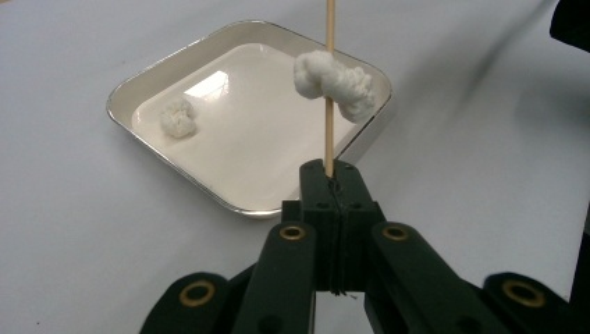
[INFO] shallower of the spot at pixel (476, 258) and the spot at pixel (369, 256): The spot at pixel (369, 256).
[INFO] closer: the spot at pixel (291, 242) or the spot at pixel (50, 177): The spot at pixel (291, 242).
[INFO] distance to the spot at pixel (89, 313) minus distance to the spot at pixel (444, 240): -1.1 inches.
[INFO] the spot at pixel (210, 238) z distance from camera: 6.2 inches.
